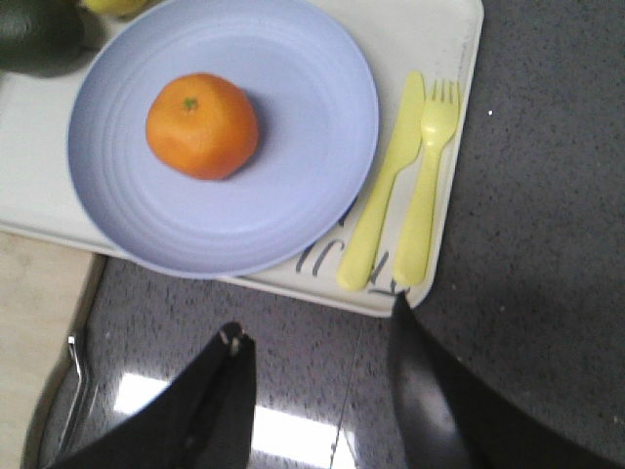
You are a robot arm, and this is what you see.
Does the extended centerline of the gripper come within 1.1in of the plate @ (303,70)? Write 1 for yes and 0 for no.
0
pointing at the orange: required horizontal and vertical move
2.8in to the left, then 1.0in up.
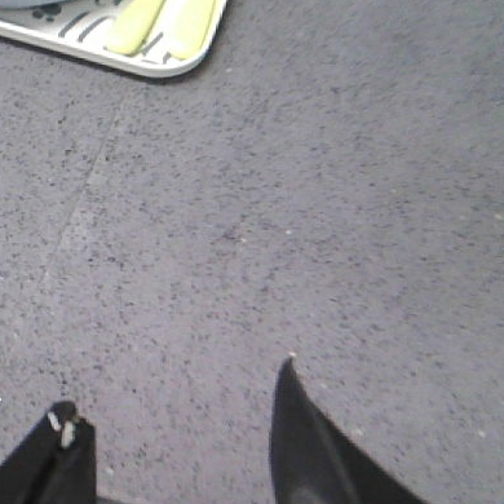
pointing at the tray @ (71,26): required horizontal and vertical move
2.5in to the left, then 2.9in up.
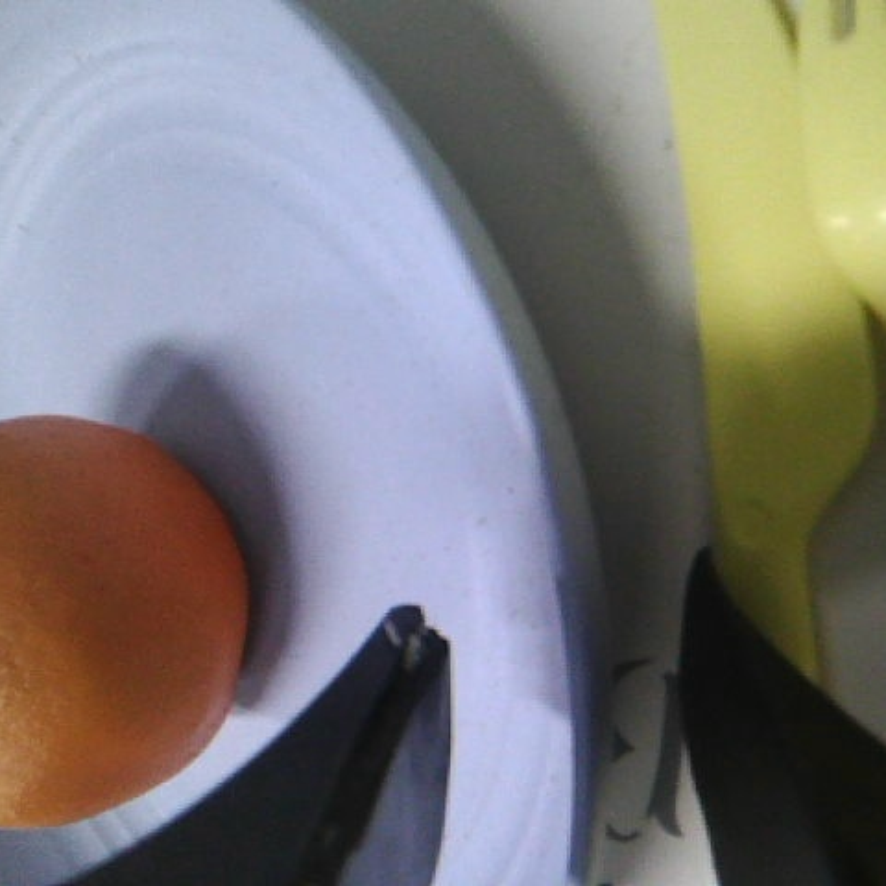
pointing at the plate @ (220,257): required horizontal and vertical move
2.5in to the left, then 1.6in up.
